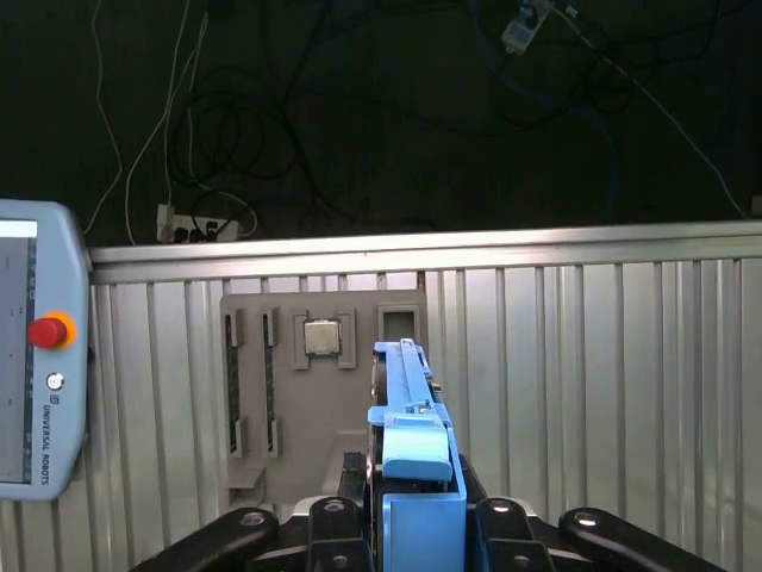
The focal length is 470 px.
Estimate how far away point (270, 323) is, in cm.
45.3
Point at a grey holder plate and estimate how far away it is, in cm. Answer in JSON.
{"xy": [280, 405], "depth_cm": 48.1}
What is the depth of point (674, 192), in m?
1.306
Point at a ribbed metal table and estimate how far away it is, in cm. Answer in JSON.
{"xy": [597, 358], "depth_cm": 47.9}
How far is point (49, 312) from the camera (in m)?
0.452
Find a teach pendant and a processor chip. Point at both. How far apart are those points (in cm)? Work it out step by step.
Teach pendant: pixel (36, 358), depth: about 45.5 cm
Processor chip: pixel (322, 339), depth: about 46.4 cm
Offset across the image: about 27.9 cm
Depth offset = 46.4 - 45.5 = 0.9 cm
Distance = sqrt(offset across the image^2 + depth offset^2) = sqrt(27.9^2 + 0.9^2) = 27.9 cm
